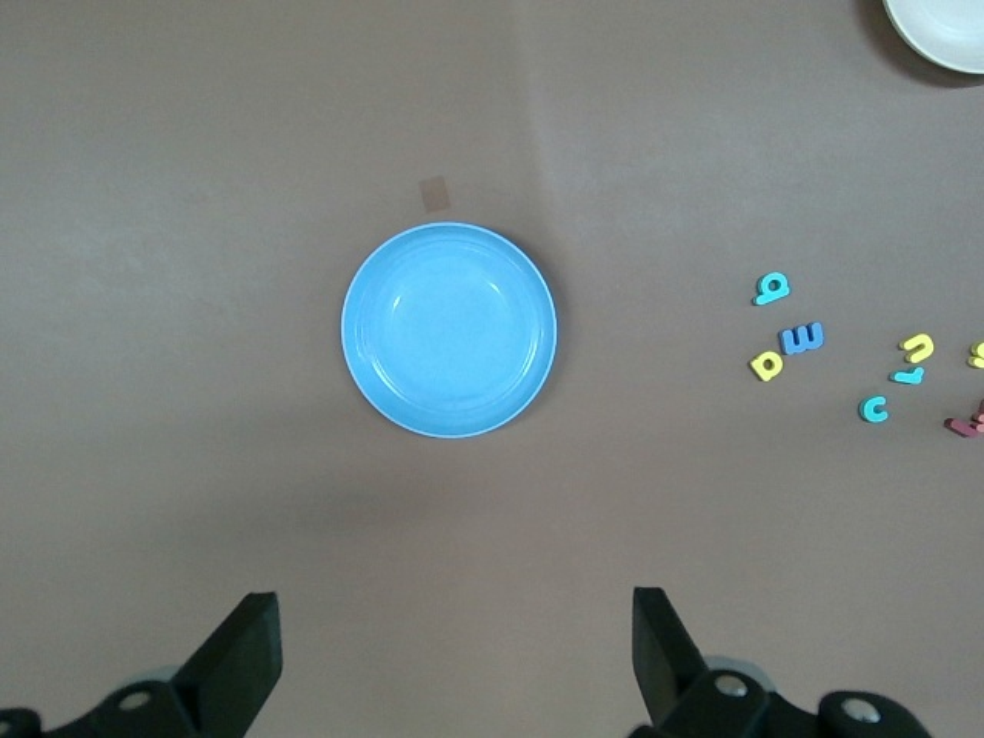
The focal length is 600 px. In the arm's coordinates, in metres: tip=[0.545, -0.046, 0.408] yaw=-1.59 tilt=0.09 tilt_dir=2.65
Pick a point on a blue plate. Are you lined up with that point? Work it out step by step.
Blue plate: at (446, 328)
Going straight down, the gripper lands at: (503, 369)
Error right in the picture ≈ -0.054 m
Error up in the picture ≈ 0.040 m
Picture right, in the arm's axes = (cos(yaw), sin(yaw)) = (cos(-1.59), sin(-1.59)) = (-0.019, -1.000)
Picture up, in the arm's axes = (-sin(yaw), cos(yaw)) = (1.000, -0.019)
Move = error right × picture right + error up × picture up = -0.054 × (-0.019, -1.000) + 0.040 × (1.000, -0.019) = (0.041, 0.053) m
New position = tip + move = (0.545, -0.046) + (0.041, 0.053) = (0.586, 0.007) m
Length of the move = √(0.041² + 0.053²) = 0.067 m
Lined up (within 0.02 m)? 0.067 ≥ 0.02, so no
